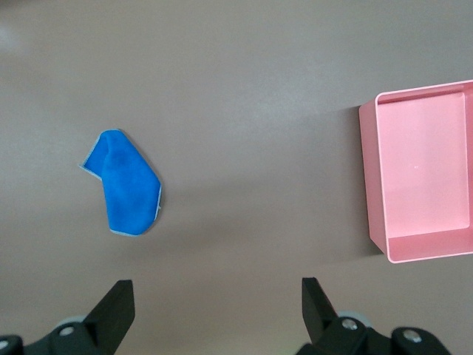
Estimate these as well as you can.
Would you mind estimating how wide the blue cloth is, in cm? -> 11.5 cm
Give an estimate of the overall length of the blue cloth. In cm, please. -> 23.4 cm
Work out how far the blue cloth is from the camera's viewpoint. In cm, please. -> 62.4 cm
